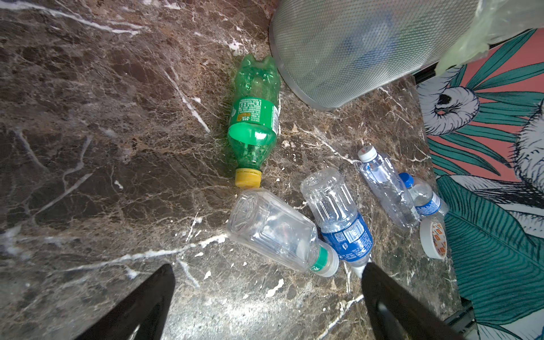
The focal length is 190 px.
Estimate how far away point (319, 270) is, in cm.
25.3
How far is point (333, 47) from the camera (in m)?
0.255
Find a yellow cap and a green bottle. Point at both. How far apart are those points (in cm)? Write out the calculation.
Yellow cap: at (248, 176), depth: about 21.3 cm
Green bottle: at (254, 125), depth: about 21.4 cm
Difference in the image plane: about 5.3 cm
Depth difference = 21.4 - 21.3 = 0.1 cm
Straight-line distance = sqrt(difference in the image plane^2 + depth difference^2) = sqrt(5.3^2 + 0.1^2) = 5.3 cm
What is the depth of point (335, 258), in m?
0.263
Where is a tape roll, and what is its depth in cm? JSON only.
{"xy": [431, 227], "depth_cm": 48.0}
